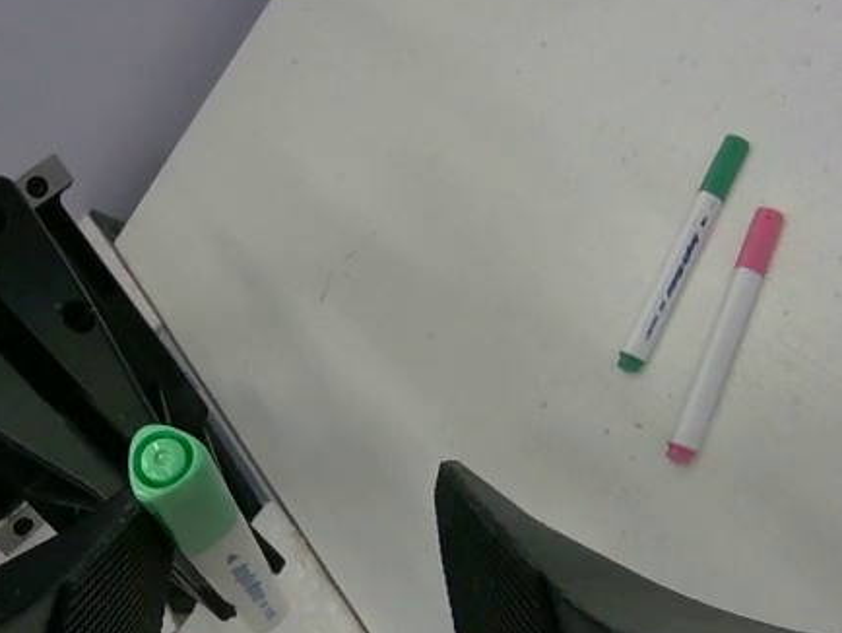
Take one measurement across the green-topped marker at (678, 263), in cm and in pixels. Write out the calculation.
True size ≈ 12.3 cm
Edge pixels: (627, 369), (740, 137)
Size in the image = √((740 - 627)² + (369 - 137)²) = 258 px
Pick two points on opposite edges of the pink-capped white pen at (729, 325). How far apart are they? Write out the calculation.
True size ≈ 12.3 cm
Edge pixels: (679, 463), (772, 210)
Size in the image = √((772 - 679)² + (463 - 210)²) = 270 px
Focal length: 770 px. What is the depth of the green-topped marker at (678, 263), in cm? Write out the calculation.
Depth = focal length · true size / size in the image = 770 · 12.3 / 258 = 36.7 cm
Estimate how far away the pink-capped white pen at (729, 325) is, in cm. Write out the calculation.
Depth = focal length · true size / size in the image = 770 · 12.3 / 270 = 35.1 cm
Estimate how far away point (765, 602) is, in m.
0.316
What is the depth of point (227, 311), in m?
0.590
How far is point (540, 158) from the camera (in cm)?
44.0
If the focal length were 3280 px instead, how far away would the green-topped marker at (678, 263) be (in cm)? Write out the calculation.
Depth = focal length · true size / size in the image = 3280 · 12.3 / 258 = 156.4 cm
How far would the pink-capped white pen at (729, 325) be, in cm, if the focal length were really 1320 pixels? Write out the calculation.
Depth = focal length · true size / size in the image = 1320 · 12.3 / 270 = 60.1 cm
